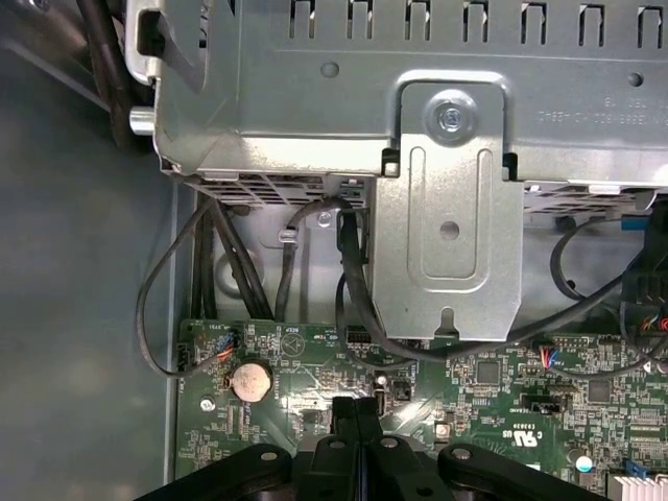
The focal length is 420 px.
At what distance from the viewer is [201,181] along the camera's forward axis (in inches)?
6.48

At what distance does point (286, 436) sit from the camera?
21.6cm

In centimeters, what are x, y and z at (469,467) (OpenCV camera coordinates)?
(3.4, 5.2, 10.0)

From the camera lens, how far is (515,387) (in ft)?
0.703

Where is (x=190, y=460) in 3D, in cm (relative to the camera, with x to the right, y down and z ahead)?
(-7.4, 10.9, 21.7)

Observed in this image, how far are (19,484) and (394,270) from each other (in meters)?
0.119

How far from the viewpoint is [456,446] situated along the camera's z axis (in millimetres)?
110

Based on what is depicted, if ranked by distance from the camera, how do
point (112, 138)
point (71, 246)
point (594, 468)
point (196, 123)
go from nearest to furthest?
point (196, 123), point (71, 246), point (112, 138), point (594, 468)

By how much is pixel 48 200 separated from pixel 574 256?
0.798ft

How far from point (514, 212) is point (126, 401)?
166 millimetres

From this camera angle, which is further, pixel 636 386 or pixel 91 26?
pixel 636 386

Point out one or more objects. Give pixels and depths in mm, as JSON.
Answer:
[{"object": "metal drive cage", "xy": [450, 187], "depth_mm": 134}, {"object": "coin battery", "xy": [251, 380], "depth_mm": 211}]

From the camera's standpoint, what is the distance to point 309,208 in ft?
0.690

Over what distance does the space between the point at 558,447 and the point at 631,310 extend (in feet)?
0.267

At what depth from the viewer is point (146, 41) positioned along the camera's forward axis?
0.078m

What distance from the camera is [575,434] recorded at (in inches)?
8.39

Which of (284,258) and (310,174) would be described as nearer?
(310,174)

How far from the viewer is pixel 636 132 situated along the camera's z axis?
0.134m
